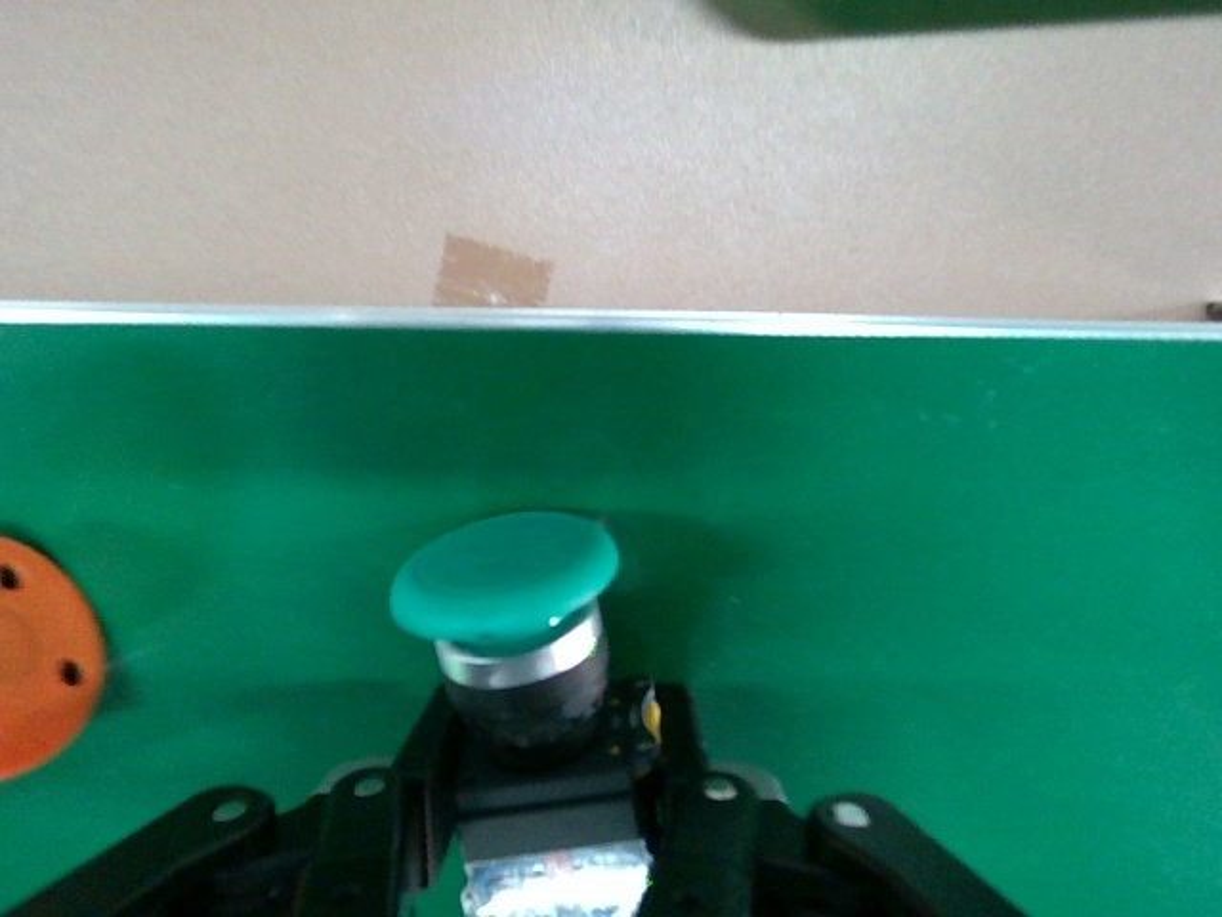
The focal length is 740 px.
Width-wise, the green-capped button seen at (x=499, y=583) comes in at 3.6cm.
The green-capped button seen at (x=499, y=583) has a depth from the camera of 12.3cm.
